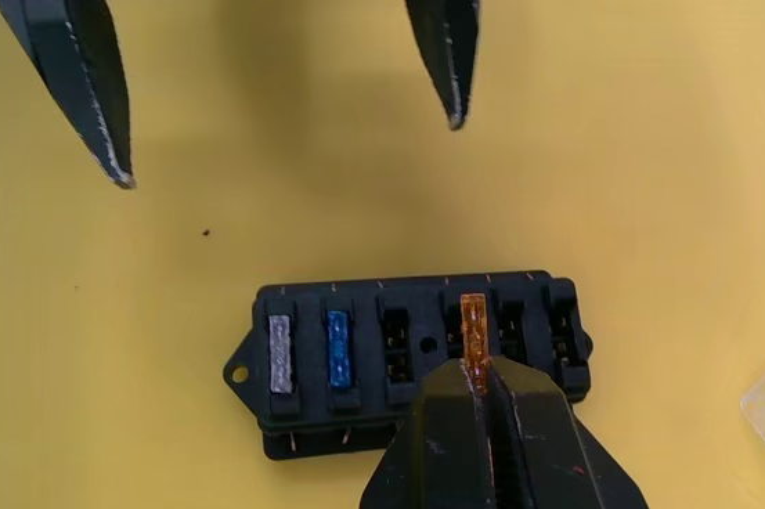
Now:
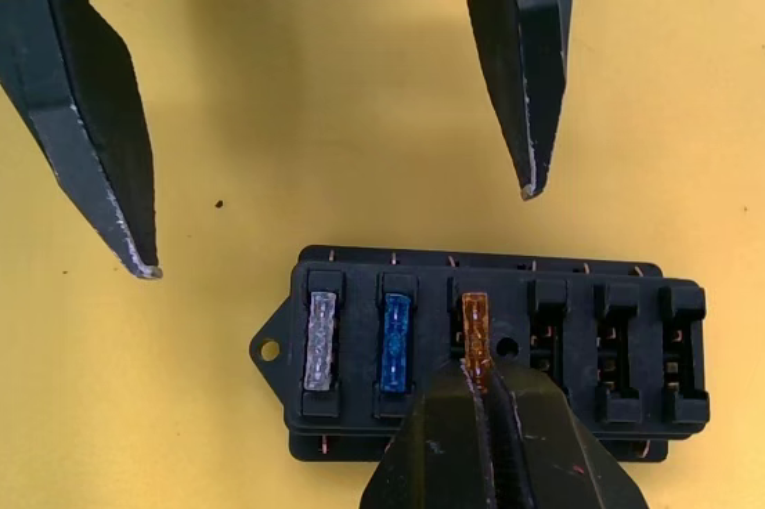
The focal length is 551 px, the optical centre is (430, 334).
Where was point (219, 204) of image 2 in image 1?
[205, 232]
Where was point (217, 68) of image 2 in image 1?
[201, 126]
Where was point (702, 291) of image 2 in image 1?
[572, 283]
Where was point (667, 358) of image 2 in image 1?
[556, 340]
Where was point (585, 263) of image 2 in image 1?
[487, 275]
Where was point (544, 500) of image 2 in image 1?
on the gripper
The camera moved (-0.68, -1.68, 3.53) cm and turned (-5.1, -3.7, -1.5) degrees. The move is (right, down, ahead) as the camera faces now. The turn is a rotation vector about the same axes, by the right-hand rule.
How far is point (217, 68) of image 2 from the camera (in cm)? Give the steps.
Match in image 1: (201, 126)
Lens distortion: small
Corrected for the turn = (201, 126) rotated by (5.1, 3.7, 1.5) degrees = (240, 68)
Disparity in x = 240 - 217 = 23 px
Pixels from centre = 240 - 430 = -190 px
Depth = (focal length * move right - pixels from centre * move ahead) / disparity = (551 * (-0.68) - (-190) * 3.53) / 23 = (-374.68 - (-670.7)) / 23 = 296.02 / 23 = 12.9 cm
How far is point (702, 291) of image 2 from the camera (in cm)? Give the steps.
Match in image 1: (572, 283)
Lens distortion: small
Corrected for the turn = (572, 283) rotated by (5.1, 3.7, 1.5) degrees = (615, 236)
Disparity in x = 615 - 702 = -87 px
Pixels from centre = 615 - 430 = 185 px
Depth = (focal length * move right - pixels from centre * move ahead) / disparity = (551 * (-0.68) - 185 * 3.53) / (-87) = (-374.68 - 653.05) / (-87) = -1027.73 / (-87) = 11.8 cm
